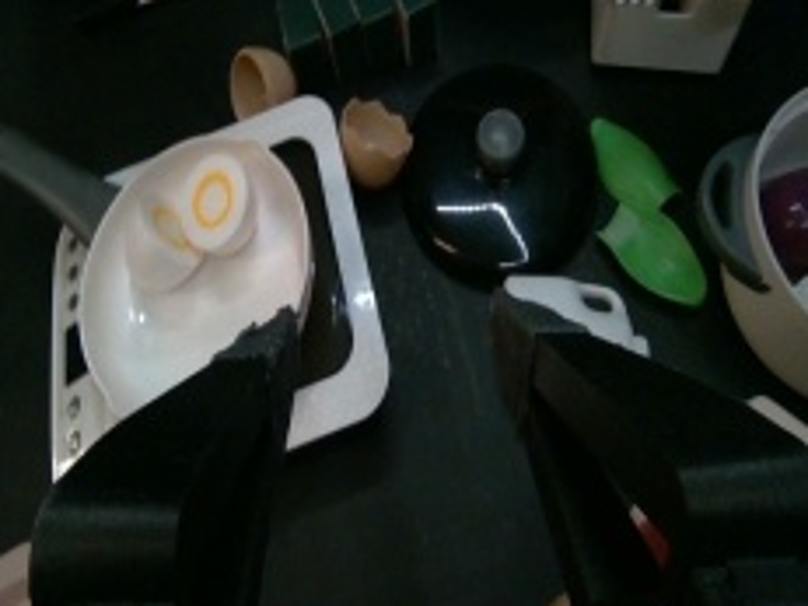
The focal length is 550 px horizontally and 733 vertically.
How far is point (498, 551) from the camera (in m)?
0.247
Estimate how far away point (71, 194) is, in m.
0.278
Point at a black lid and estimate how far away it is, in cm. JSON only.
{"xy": [491, 183], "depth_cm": 29.9}
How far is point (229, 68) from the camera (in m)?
0.368
